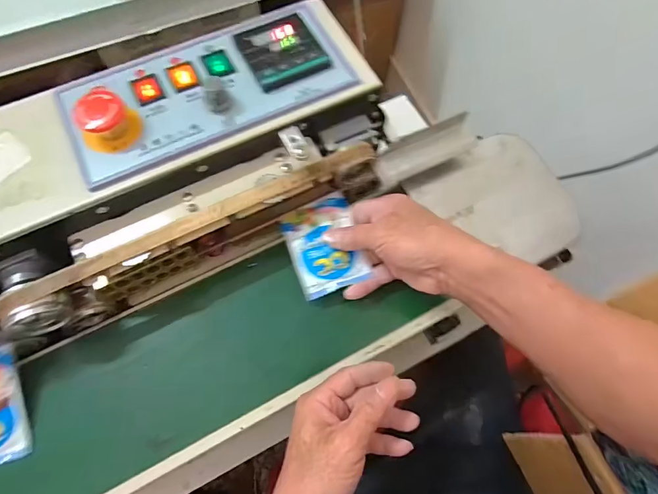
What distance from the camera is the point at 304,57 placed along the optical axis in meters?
0.356

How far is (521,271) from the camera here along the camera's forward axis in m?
0.285

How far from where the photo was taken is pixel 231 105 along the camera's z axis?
0.338 m

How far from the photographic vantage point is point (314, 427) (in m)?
0.305

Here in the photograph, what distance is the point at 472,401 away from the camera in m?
0.535

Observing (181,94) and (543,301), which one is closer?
(543,301)

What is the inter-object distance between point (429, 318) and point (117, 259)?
0.294 m

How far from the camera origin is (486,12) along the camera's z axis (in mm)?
1102

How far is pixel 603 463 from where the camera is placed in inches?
14.52

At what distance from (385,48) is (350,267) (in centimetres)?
113.6

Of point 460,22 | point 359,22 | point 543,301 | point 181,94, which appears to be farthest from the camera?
point 460,22

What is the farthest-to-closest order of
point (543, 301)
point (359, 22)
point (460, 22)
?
1. point (460, 22)
2. point (359, 22)
3. point (543, 301)

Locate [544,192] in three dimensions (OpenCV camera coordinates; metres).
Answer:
(0.251, -0.063, 0.443)

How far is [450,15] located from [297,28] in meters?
1.021

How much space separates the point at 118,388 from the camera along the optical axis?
37.2cm

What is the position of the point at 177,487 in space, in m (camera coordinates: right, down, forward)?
(-0.187, 0.297, 0.469)

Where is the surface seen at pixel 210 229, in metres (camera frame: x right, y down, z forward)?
(-0.105, -0.015, 0.337)

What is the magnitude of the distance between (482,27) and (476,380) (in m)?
1.052

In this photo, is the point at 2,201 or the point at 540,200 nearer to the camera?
the point at 2,201

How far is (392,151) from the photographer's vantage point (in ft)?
1.368

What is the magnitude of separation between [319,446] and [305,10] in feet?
1.315

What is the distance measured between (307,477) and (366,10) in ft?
4.245

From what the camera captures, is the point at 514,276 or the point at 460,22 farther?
the point at 460,22
